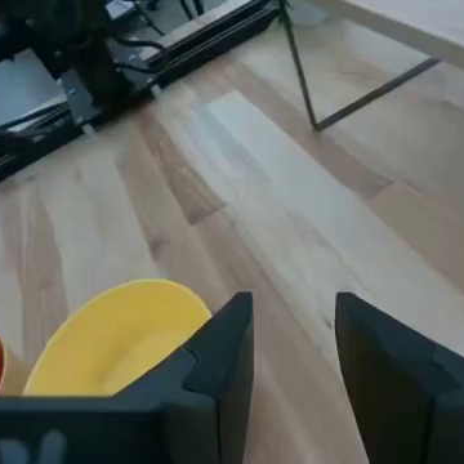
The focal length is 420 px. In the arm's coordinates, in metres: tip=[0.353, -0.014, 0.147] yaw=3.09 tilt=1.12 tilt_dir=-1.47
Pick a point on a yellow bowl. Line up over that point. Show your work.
Yellow bowl: at (130, 326)
Going straight down, the gripper lands: below the image
Offset right in the image ≈ -0.136 m
Offset up in the image ≈ 0.085 m
Image right, in the arm's axes = (cos(yaw), sin(yaw)) = (cos(3.09), sin(3.09)) = (-0.999, 0.052)
Image up, in the arm's axes = (-sin(yaw), cos(yaw)) = (-0.052, -0.999)
Move = offset right × image right + offset up × image up = -0.136 × (-0.999, 0.052) + 0.085 × (-0.052, -0.999) = (0.131, -0.092) m
Goal = tip + move = (0.353, -0.014) + (0.131, -0.092) = (0.484, -0.106) m
Length of the move = √(0.131² + (-0.092)²) = 0.160 m
Already lined up (within 0.02 m)? 0.160 ≥ 0.02, so no
